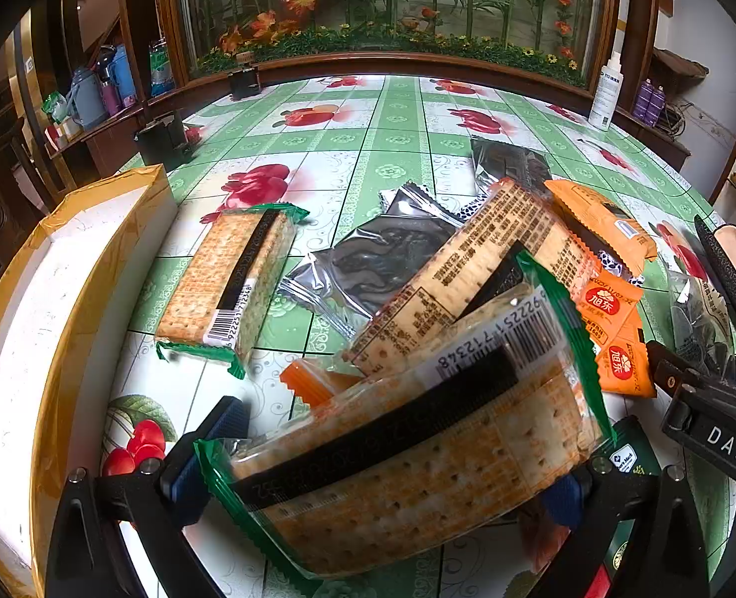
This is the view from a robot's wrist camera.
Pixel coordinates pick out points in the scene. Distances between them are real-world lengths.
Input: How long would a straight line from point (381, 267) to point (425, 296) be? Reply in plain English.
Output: Point (381, 267) and point (425, 296) sit about 4.0 cm from each other.
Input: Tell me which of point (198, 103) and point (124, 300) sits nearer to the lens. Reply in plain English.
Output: In this photo, of point (198, 103) and point (124, 300), the one closer to the camera is point (124, 300).
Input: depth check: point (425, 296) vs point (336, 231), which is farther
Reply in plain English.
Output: Looking at point (425, 296) and point (336, 231), the one further back is point (336, 231).
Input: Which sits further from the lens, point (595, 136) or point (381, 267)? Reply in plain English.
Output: Between point (595, 136) and point (381, 267), the one that lies farther from the camera is point (595, 136).
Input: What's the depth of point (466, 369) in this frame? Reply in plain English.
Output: Measured from the camera, point (466, 369) is 6.4 cm away.
